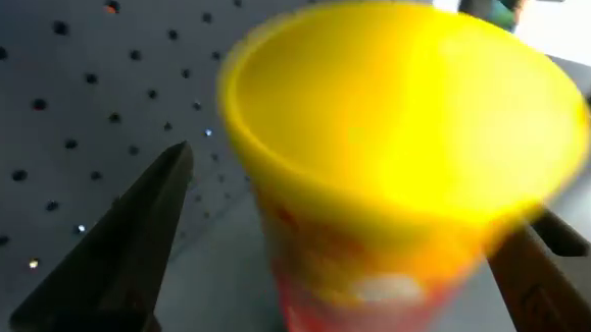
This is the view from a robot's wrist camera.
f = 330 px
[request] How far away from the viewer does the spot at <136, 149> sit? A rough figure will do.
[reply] About 23 centimeters.
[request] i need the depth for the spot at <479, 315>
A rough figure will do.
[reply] Around 23 centimeters.
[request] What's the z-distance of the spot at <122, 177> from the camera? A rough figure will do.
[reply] The spot at <122, 177> sits about 23 centimeters away.
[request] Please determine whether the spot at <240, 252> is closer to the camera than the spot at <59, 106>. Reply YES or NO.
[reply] NO
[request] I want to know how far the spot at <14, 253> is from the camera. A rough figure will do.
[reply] The spot at <14, 253> sits about 19 centimeters away.
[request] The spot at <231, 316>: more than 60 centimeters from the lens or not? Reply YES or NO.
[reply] NO
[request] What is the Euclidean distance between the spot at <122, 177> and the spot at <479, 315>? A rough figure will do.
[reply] Around 27 centimeters.
